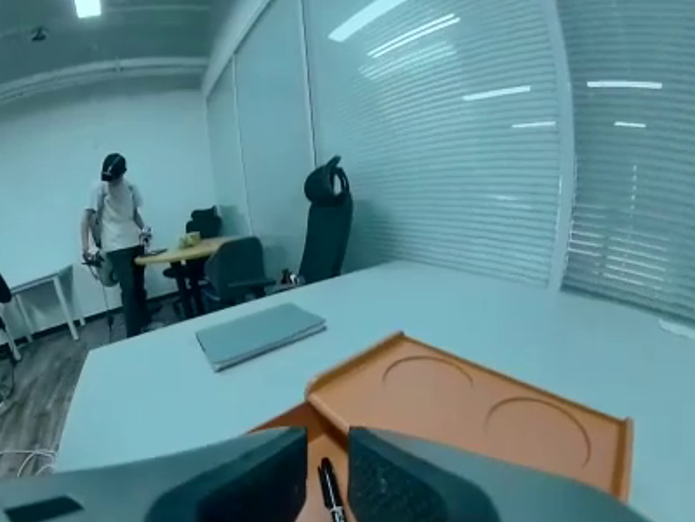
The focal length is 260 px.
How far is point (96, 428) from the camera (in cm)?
26.4
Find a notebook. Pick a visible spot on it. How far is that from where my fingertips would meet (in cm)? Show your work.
Where the fingertips would meet: at (308, 418), depth ≈ 10.7 cm
Notebook: at (235, 341), depth ≈ 45.0 cm
Forward = object depth − fingertip depth = 45.0 − 10.7 = 34.3 cm
Right of the fingertips ≈ -15.2 cm
Down from the fingertips ≈ 3.0 cm
Total distance = √(forward² + right² + down²) = √(34.3² + (-15.2)² + 3.0²) = 37.6 cm
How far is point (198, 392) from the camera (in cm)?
34.3
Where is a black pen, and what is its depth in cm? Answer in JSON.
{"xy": [330, 493], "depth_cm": 18.8}
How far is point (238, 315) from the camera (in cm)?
59.1
